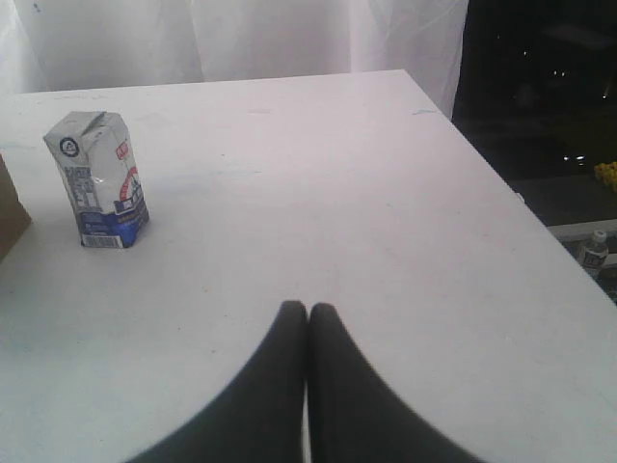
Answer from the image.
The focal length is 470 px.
If you measured straight from point 298,434 to the carton near 95,180 with a ruler, what would you get?
34.1 centimeters
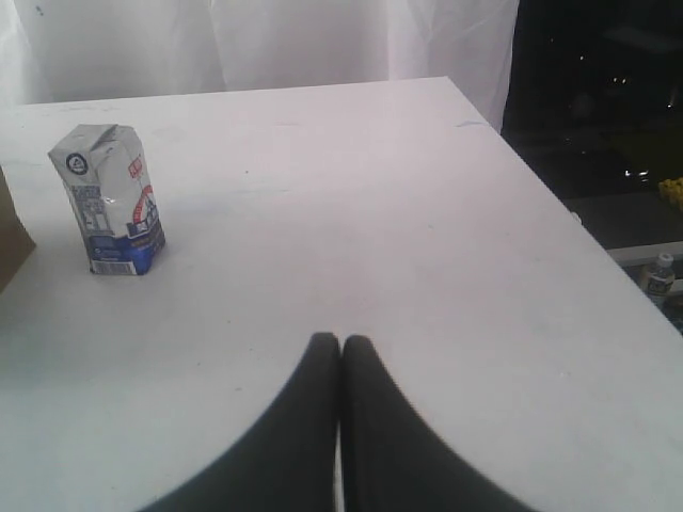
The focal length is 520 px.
If you measured straight from point 272,277 to the carton near 107,203 with a ruler, what would you get?
12.5 centimeters
